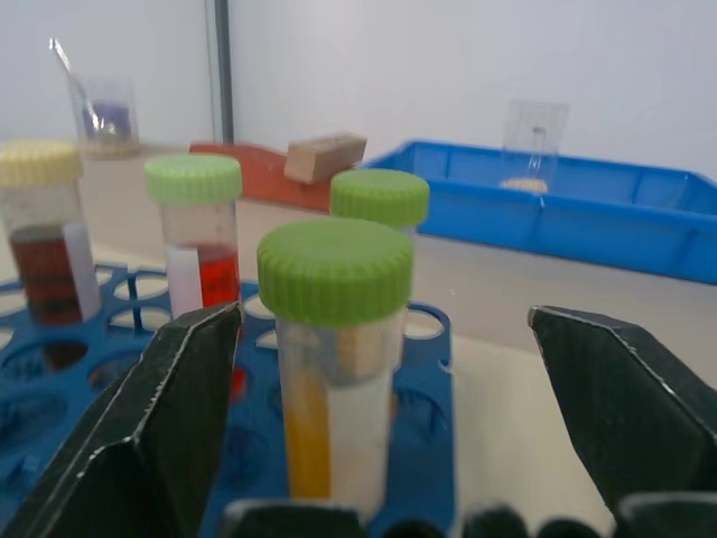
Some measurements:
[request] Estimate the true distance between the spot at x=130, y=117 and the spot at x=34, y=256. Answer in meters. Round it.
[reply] Estimated: 0.61 meters.
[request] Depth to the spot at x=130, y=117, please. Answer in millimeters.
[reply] Around 692 millimeters.
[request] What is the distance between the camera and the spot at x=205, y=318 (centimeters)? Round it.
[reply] I'd estimate 8 centimeters.
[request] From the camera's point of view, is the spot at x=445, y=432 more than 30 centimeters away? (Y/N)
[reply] N
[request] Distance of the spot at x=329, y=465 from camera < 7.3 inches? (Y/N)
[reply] Y
